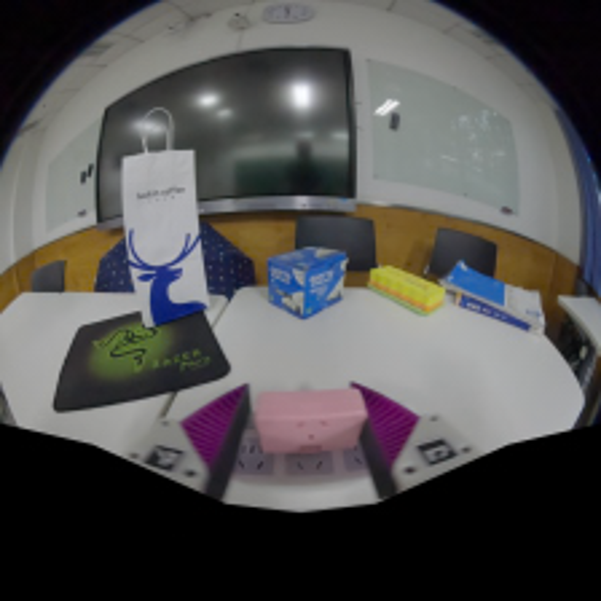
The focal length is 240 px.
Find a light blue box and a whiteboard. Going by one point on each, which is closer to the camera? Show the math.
Light blue box: pixel (304, 283), depth ≈ 36.0 cm
Whiteboard: pixel (446, 138), depth ≈ 107.5 cm
Compare the depths: 36.0 < 107.5
Answer: light blue box
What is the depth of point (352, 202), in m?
1.217
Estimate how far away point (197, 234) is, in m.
0.353
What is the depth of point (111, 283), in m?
0.771
